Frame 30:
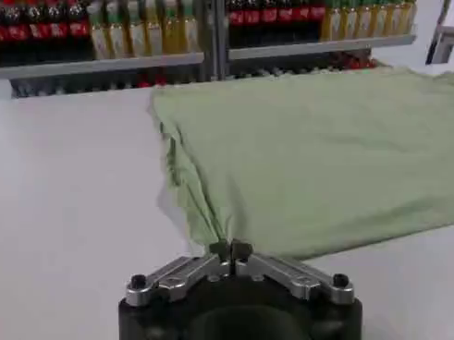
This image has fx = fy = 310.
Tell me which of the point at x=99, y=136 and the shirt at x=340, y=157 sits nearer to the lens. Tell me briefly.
It looks like the shirt at x=340, y=157 is nearer.

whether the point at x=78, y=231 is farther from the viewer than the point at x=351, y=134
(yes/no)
No

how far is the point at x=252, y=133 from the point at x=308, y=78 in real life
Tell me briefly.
Around 27.9 cm.

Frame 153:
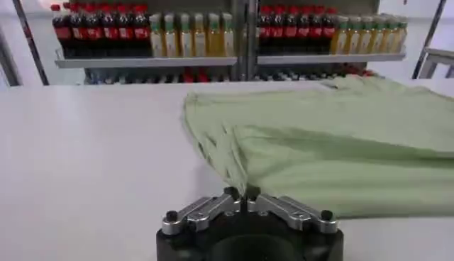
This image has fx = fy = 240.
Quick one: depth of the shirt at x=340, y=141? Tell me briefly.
30.7 cm from the camera.

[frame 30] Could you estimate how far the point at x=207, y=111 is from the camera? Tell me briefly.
Close to 48.5 cm.

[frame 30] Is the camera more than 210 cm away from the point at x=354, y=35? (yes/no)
No

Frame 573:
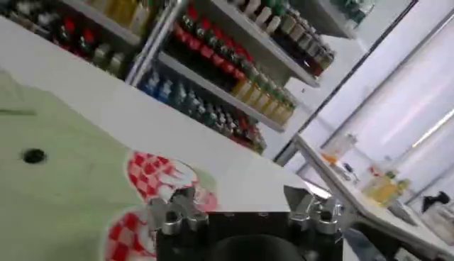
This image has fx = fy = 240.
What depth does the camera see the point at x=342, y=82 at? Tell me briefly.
The depth is 135.2 cm.

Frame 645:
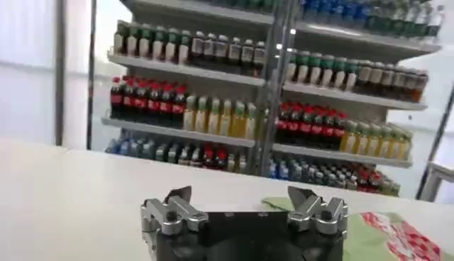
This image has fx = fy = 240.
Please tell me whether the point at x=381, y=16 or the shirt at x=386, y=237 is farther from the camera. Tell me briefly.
Farther: the point at x=381, y=16

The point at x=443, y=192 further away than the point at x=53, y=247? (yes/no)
Yes

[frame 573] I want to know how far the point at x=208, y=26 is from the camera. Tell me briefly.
Approximately 115.6 cm.

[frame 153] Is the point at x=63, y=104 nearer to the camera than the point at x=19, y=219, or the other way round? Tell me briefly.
The point at x=19, y=219, by the look of it.

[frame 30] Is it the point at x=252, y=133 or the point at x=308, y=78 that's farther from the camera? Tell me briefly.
I'd go with the point at x=308, y=78.

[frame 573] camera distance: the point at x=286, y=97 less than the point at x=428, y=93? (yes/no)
Yes

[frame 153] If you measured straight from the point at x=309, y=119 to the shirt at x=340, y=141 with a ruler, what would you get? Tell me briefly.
Just about 8.6 cm.

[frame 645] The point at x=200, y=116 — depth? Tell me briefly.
137.4 cm from the camera.

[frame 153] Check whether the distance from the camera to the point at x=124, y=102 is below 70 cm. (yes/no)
Yes

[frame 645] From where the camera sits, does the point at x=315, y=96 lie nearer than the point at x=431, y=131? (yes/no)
Yes

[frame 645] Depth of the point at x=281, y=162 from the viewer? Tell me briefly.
Somewhere near 154.7 cm.

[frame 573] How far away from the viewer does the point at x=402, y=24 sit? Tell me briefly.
Its depth is about 217.3 cm.

